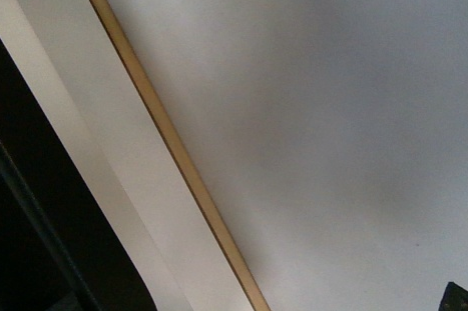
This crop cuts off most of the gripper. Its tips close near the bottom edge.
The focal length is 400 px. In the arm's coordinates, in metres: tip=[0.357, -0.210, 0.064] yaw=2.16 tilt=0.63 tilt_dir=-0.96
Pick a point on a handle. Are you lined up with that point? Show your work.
Handle: pixel (25, 219)
Spot straight below the gripper: (408, 153)
Offset right in the picture ≈ -0.045 m
Offset up in the picture ≈ 0.022 m (as if seen from straight overhead; perspective puts the point's pixel below the landing spot)
Picture right, in the arm's axes = (cos(yaw), sin(yaw)) = (cos(2.16), sin(2.16)) = (-0.556, 0.831)
Picture up, in the arm's axes = (-sin(yaw), cos(yaw)) = (-0.831, -0.556)
Move = offset right * picture right + offset up * picture up = -0.045 * (-0.556, 0.831) + 0.022 * (-0.831, -0.556) = (0.007, -0.050) m
Goal = tip + move = (0.357, -0.210) + (0.007, -0.050) = (0.364, -0.260) m
Length of the move = sqrt(0.007^2 + (-0.050)^2) = 0.050 m
Lined up (within 0.02 m)? 0.050 >= 0.02, so no
